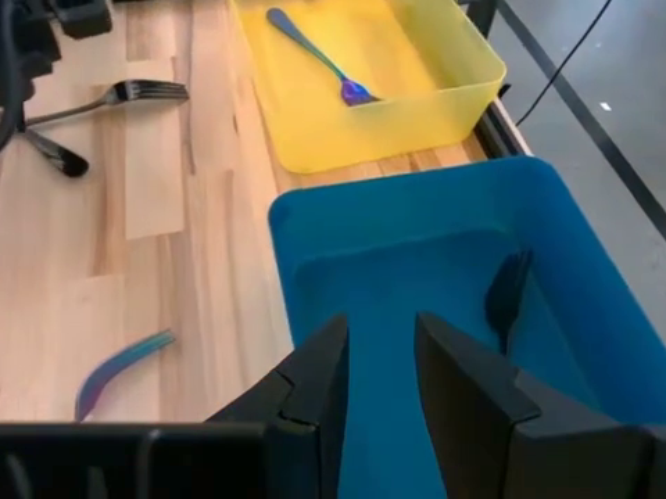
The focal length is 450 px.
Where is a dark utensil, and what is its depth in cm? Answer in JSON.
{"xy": [505, 290], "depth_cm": 30.9}
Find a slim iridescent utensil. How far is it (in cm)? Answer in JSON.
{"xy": [354, 94], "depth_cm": 41.0}
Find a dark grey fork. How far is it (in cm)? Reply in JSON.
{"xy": [129, 90], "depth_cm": 39.2}
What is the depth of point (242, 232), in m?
0.330
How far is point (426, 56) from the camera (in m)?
0.446
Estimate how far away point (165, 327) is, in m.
0.288
